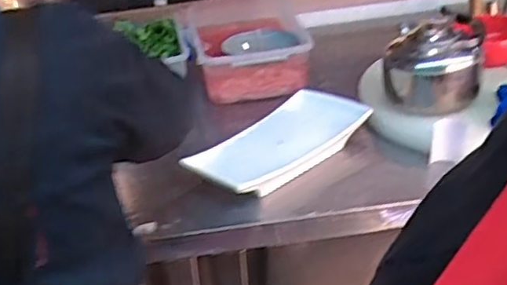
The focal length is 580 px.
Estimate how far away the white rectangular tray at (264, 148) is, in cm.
105.7
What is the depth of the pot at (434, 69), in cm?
108.2
